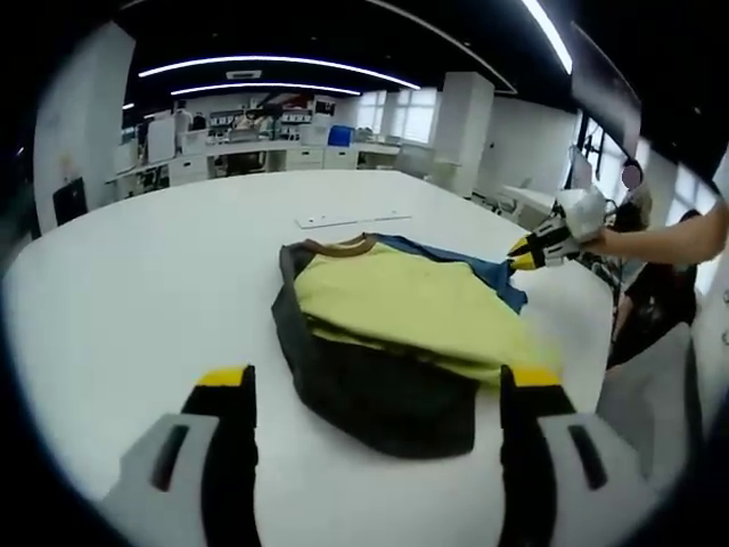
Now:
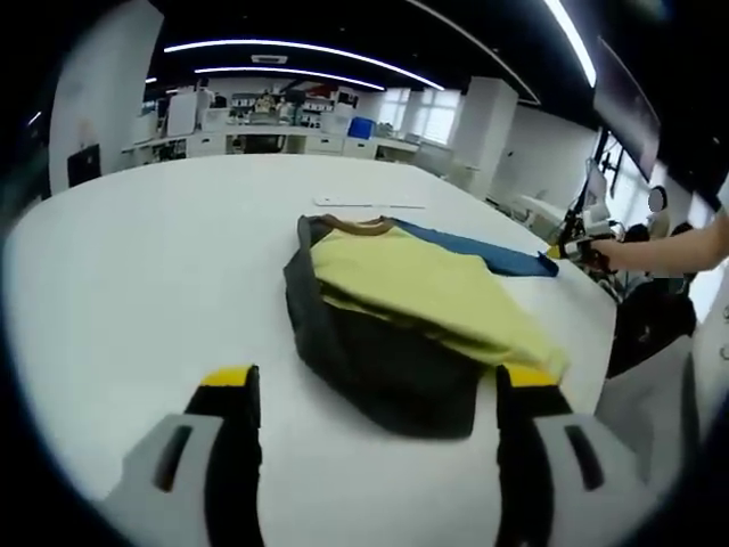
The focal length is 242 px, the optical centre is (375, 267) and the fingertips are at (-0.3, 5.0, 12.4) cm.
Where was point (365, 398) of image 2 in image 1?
[363, 427]
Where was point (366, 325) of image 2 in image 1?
[359, 355]
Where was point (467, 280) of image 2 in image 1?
[454, 295]
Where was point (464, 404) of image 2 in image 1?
[464, 420]
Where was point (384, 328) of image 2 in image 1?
[377, 357]
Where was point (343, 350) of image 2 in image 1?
[337, 381]
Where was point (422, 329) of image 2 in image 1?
[414, 354]
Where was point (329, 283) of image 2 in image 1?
[317, 316]
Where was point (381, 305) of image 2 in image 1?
[371, 335]
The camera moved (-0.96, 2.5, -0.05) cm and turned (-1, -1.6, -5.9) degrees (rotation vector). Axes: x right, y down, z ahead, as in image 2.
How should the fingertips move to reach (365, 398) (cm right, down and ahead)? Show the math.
Same point in image 1: (363, 427)
Lens distortion: too large to triangulate
Estimated depth: about 16.2 cm
Right of the camera: about -0.8 cm
Down from the camera: about 9.8 cm
From the fingertips = (right, down, depth) - fingertips = (-0.8, 9.8, 16.2) - (-0.3, 5.0, 12.4) = (-0.5, 4.8, 3.8) cm
If I closed now, would that point be between the fingertips? no
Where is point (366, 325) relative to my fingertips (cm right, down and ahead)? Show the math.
Same point in image 1: (359, 355)
Lens distortion: too large to triangulate
Estimated depth: about 22.2 cm
Right of the camera = (x - centre x) * depth / focal length = (366 - 375) * 22.2 / 242 = -0.8 cm
Down from the camera = (y - centre y) * depth / focal length = (325 - 267) * 22.2 / 242 = 5.3 cm
From the fingertips = (right, down, depth) - fingertips = (-0.8, 5.3, 22.2) - (-0.3, 5.0, 12.4) = (-0.5, 0.3, 9.8) cm
If I closed now, would that point be between the fingertips? no
